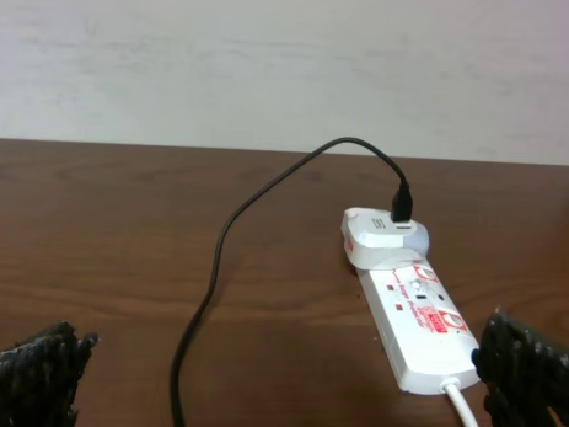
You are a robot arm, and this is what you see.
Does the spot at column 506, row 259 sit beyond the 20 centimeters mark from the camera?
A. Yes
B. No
A
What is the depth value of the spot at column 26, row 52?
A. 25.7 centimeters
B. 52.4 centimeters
B
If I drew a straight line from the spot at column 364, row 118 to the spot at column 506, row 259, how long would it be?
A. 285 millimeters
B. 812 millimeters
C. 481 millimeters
A
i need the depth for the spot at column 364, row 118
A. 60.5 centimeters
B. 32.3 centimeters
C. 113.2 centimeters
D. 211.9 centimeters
A
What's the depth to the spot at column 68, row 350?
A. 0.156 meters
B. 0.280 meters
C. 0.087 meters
C
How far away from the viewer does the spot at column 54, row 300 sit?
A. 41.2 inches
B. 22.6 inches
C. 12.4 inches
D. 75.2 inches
C
